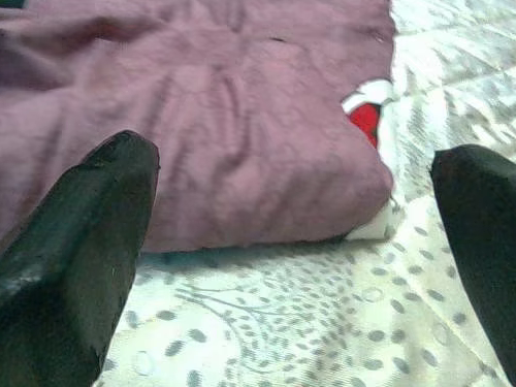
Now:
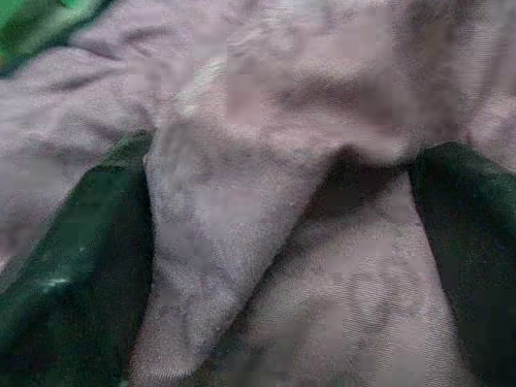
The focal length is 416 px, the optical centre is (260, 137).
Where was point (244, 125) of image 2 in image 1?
out of view
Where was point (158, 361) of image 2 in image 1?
out of view
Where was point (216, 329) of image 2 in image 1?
out of view
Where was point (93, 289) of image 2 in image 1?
on the gripper
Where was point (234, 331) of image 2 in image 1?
out of view
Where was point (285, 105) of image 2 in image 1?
out of view
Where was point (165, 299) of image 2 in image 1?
out of view
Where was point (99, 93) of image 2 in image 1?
out of view
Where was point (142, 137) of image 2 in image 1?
on the gripper
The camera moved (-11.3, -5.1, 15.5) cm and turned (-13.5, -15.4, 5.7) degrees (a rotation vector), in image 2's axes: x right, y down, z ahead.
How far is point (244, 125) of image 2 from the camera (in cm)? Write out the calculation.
Match in image 1: out of view, so can't triangulate
Depth by eye ≈ 6.9 cm
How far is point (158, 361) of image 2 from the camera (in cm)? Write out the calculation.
Match in image 1: out of view, so can't triangulate
Depth by eye ≈ 7.0 cm
